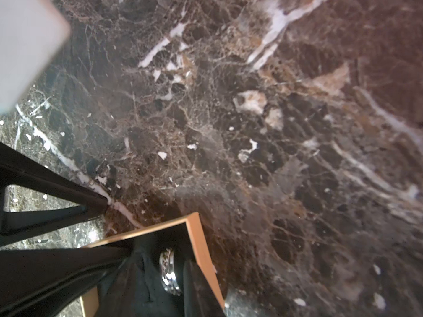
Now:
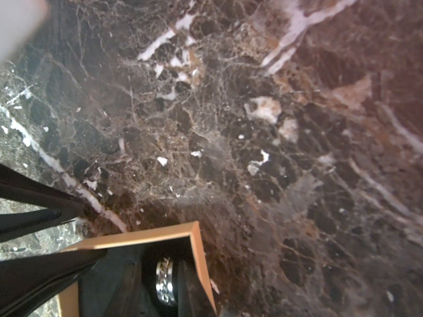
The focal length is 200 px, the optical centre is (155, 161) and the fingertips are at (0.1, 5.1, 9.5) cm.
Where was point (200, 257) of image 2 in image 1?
[198, 242]
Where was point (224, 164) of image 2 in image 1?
[217, 155]
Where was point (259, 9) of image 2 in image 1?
[243, 12]
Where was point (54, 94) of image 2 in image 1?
[69, 103]
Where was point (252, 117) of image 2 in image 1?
[241, 110]
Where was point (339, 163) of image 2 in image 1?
[322, 146]
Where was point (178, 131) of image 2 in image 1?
[176, 127]
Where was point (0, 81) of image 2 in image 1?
[24, 95]
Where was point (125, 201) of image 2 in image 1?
[131, 193]
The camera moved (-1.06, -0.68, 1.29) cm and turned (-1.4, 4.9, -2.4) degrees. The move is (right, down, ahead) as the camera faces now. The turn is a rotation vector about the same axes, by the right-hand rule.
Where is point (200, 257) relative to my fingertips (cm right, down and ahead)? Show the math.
Match in image 1: (198, 242)
Lens distortion: small
Corrected for the turn = (198, 242) rotated by (1.4, -4.9, 2.4) degrees = (177, 237)
Shift in x = 177 - 200 = -23 px
Pixels from centre = 177 - 155 = 22 px
Depth = (focal length * move right - pixels from centre * move ahead) / shift = (200 * (-1.06) - 22 * 1.29) / (-23) = (-212 - 28.38) / (-23) = -240.38 / (-23) = 10.5 cm
Right of the camera ~ 2.3 cm
Down from the camera ~ 4.6 cm
Offset = (right, down, depth) - fingertips = (2.3, 4.6, 10.5) - (0.1, 5.1, 9.5) = (2.2, -0.5, 1.0) cm
Would the fingertips close on that exact spot? maybe
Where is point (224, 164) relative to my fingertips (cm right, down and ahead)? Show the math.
Match in image 1: (217, 155)
Lens distortion: small
Corrected for the turn = (217, 155) rotated by (1.4, -4.9, 2.4) degrees = (199, 152)
Shift in x = 199 - 224 = -25 px
Pixels from centre = 199 - 155 = 44 px
Depth = (focal length * move right - pixels from centre * move ahead) / shift = (200 * (-1.06) - 44 * 1.29) / (-25) = (-212 - 56.76) / (-25) = -268.76 / (-25) = 10.8 cm
Right of the camera = (x - centre x) * depth / focal length = (224 - 155) * 10.8 / 200 = 3.7 cm
Down from the camera = (y - centre y) * depth / focal length = (164 - 161) * 10.8 / 200 = 0.2 cm
Offset = (right, down, depth) - fingertips = (3.7, 0.2, 10.8) - (0.1, 5.1, 9.5) = (3.6, -4.9, 1.3) cm
Would the fingertips close on that exact spot? no
